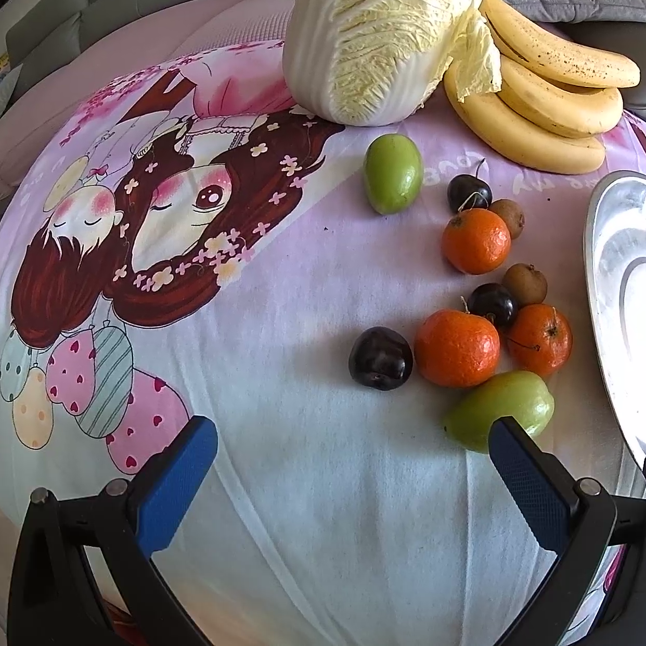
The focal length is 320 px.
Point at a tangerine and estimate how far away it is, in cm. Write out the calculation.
Location: (455, 346)
Edges: (448, 386), (465, 312)
Span in the image = √((465 - 448)² + (386 - 312)²) = 76 px
Actual span ≈ 3.4 cm
Depth = focal length × actual span / span in the image = 320 × 3.4 / 76 = 14.3 cm
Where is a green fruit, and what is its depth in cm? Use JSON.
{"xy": [522, 396], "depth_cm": 12.4}
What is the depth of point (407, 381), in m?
0.15
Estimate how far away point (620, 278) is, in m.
0.17
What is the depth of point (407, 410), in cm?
15.1
